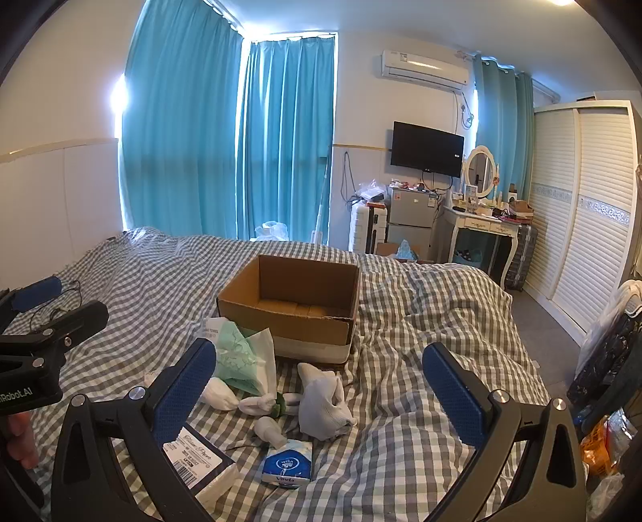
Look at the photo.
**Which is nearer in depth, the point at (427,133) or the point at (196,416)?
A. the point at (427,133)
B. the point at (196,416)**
B. the point at (196,416)

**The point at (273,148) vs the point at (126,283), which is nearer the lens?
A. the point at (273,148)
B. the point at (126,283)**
B. the point at (126,283)

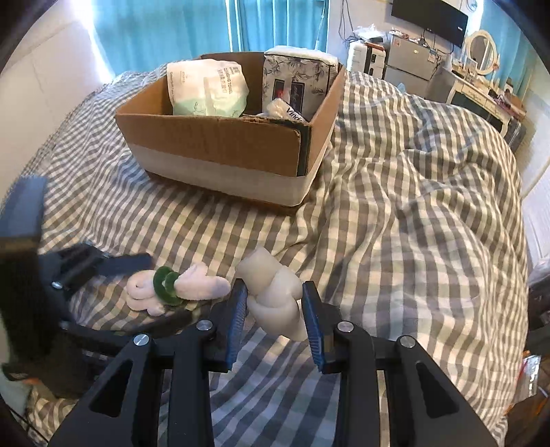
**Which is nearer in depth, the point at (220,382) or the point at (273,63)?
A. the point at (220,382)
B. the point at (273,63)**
A. the point at (220,382)

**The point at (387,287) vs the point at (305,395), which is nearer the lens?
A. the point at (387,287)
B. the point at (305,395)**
B. the point at (305,395)

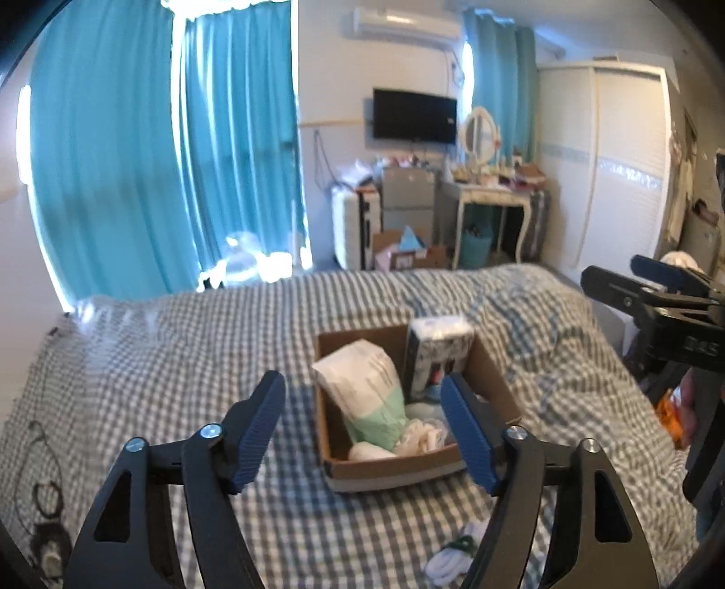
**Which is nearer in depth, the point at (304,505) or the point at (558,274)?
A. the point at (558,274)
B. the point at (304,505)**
B. the point at (304,505)

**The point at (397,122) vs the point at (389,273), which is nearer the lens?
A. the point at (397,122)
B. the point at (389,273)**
B. the point at (389,273)

